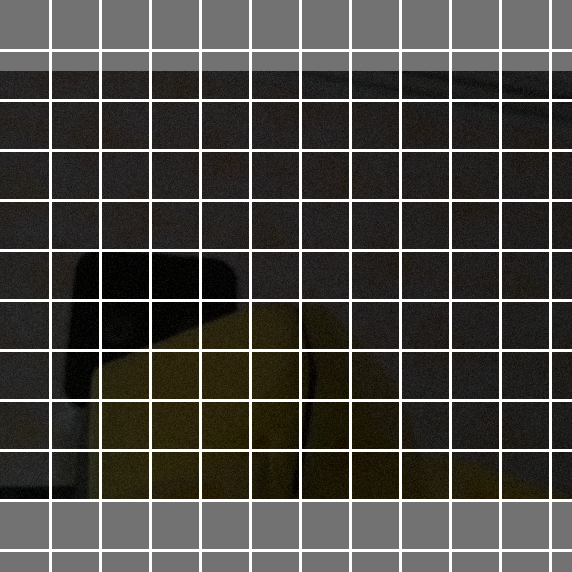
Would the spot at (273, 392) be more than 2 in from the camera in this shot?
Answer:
yes
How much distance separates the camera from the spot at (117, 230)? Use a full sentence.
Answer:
In this image, the depth of the spot at (117, 230) is roughly 30.0 in.
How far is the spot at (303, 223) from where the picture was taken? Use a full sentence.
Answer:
From where the picture was taken, the spot at (303, 223) is about 29.8 in away.
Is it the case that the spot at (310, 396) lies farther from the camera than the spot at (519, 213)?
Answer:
no
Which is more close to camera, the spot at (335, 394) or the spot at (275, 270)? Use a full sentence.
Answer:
Depth-wise, of the spot at (335, 394) and the spot at (275, 270), the nearer is the spot at (335, 394).
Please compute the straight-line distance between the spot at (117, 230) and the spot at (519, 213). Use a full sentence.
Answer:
Going straight from the spot at (117, 230) to the spot at (519, 213) covers 15.4 in.
